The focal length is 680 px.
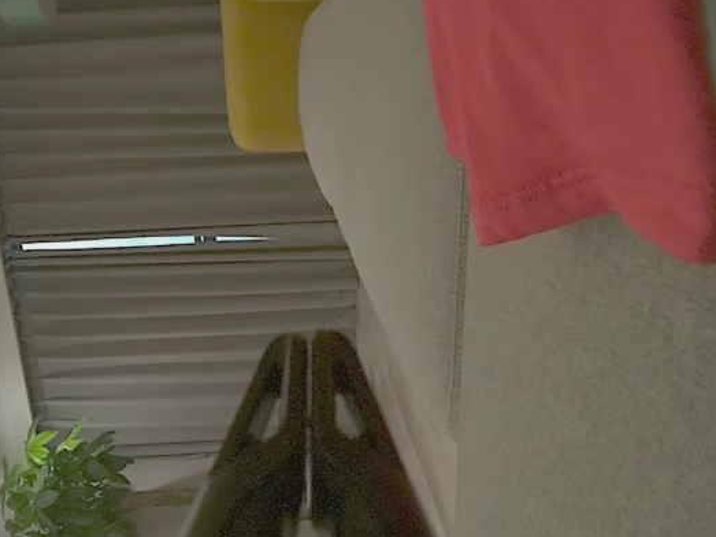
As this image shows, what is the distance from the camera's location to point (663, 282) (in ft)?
0.655

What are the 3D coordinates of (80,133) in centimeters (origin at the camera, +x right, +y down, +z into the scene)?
(-150.2, -72.9, 356.6)

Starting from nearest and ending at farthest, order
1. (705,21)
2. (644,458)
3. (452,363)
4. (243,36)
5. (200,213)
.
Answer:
(705,21) → (644,458) → (452,363) → (243,36) → (200,213)

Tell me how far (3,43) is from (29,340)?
1.681 meters

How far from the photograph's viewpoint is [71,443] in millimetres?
3469

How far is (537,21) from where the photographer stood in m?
0.176

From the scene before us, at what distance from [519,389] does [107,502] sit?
3.656 m

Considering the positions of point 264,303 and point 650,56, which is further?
point 264,303

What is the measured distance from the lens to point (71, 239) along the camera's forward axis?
3731 mm

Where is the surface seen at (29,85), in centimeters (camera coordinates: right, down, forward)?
(-173.3, -96.6, 346.3)

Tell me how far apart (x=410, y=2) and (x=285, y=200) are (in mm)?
3195

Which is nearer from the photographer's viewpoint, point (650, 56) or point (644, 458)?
point (650, 56)

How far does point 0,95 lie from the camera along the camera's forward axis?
3.462 m

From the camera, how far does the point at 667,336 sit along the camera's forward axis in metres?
0.198

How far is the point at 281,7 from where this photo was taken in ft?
8.536

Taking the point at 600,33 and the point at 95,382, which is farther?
the point at 95,382

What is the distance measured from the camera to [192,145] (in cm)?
365.8

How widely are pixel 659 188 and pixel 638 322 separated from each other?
65 millimetres

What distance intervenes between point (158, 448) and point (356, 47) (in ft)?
12.287

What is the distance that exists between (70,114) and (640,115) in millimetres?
3818

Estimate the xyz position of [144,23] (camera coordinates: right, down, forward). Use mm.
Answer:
(-1099, -1255, 3438)

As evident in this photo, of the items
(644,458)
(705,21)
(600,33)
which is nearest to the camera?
(705,21)

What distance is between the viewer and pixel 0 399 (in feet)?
12.839
